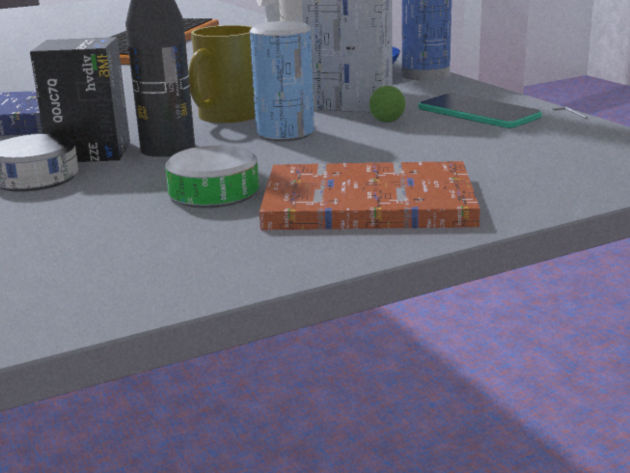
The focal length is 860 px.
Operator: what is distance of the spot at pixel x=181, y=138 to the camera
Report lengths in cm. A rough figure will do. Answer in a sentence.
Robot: The range from the camera to the spot at pixel x=181, y=138 is 92 centimeters.
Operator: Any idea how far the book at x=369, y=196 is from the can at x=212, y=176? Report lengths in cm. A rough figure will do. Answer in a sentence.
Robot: The estimated distance from the can at x=212, y=176 to the book at x=369, y=196 is 14 centimeters.
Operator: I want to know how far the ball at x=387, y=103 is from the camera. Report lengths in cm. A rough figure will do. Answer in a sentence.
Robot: The ball at x=387, y=103 is at a depth of 98 centimeters.
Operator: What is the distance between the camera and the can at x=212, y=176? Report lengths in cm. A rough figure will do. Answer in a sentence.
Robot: The can at x=212, y=176 sits 76 centimeters from the camera.
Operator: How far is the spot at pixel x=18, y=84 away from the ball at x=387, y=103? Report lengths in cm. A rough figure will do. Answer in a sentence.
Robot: A straight line from the spot at pixel x=18, y=84 to the ball at x=387, y=103 would be 60 centimeters long.
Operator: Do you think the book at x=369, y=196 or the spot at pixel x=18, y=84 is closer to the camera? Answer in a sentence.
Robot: Of the spot at pixel x=18, y=84 and the book at x=369, y=196, the one nearer the lens is the book at x=369, y=196.
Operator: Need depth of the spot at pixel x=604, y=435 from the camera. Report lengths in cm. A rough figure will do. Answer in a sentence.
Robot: From where the picture was taken, the spot at pixel x=604, y=435 is about 185 centimeters away.
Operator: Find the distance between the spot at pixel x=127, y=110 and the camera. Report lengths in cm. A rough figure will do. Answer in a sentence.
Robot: In camera coordinates, the spot at pixel x=127, y=110 has a depth of 110 centimeters.
